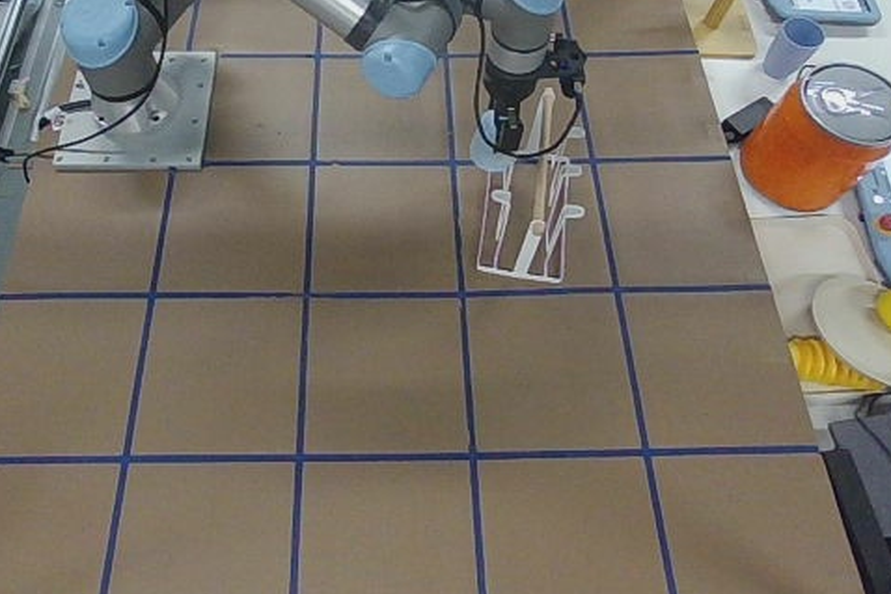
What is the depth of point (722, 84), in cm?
135.3
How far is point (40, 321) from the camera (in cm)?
104.1
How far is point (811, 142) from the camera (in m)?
1.077
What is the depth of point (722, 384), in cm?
98.7
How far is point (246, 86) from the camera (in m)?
1.263
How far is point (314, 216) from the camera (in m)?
1.128
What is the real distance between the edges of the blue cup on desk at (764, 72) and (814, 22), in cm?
11.7
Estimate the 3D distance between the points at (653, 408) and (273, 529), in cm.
54.9
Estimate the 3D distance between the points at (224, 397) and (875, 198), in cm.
112.8
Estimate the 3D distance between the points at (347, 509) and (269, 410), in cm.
17.2
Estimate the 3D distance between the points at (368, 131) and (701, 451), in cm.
70.9
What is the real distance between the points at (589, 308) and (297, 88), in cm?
63.5
